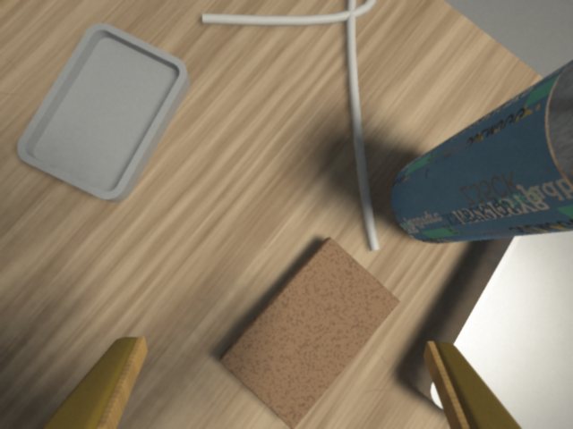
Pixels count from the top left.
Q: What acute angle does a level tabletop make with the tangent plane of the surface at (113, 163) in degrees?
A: ~0 degrees
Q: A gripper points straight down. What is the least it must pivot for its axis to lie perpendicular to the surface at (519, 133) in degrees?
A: ~90 degrees
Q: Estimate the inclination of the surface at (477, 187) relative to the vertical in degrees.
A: ~0 degrees
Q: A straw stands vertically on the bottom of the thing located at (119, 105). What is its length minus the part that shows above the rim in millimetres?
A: ~8 millimeters
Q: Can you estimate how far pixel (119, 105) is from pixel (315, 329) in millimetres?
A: ~170 millimeters
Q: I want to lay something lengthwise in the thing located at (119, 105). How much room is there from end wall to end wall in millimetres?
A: ~83 millimeters
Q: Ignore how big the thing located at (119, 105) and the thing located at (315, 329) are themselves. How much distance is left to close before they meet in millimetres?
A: ~101 millimeters
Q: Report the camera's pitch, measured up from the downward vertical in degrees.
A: ~8 degrees
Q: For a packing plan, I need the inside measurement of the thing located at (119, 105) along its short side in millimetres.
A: ~54 millimeters
